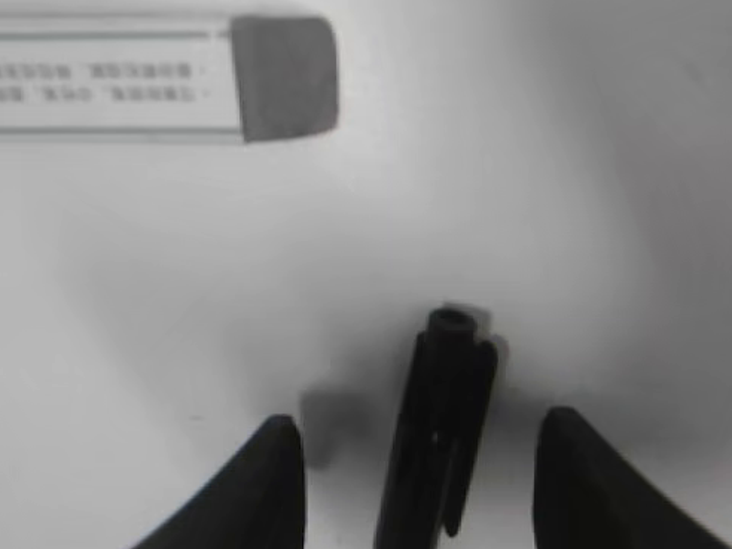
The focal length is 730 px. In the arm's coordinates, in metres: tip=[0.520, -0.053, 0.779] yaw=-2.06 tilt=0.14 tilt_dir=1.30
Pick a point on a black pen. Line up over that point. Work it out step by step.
Black pen: pixel (450, 380)
Where the gripper would land: (421, 468)
Gap right in the picture ≈ 0.005 m
Gap up in the picture ≈ 0.020 m
Picture right, in the arm's axes = (cos(yaw), sin(yaw)) = (cos(-2.06), sin(-2.06)) = (-0.470, -0.883)
Picture up, in the arm's axes = (-sin(yaw), cos(yaw)) = (0.883, -0.470)
Move = gap right × picture right + gap up × picture up = 0.005 × (-0.470, -0.883) + 0.020 × (0.883, -0.470) = (0.015, -0.014) m
Target = tip + move = (0.520, -0.053) + (0.015, -0.014) = (0.535, -0.067) m
Distance to move = √(0.015² + (-0.014)²) = 0.021 m
Lined up already (within 0.02 m)? 0.021 ≥ 0.02, so no
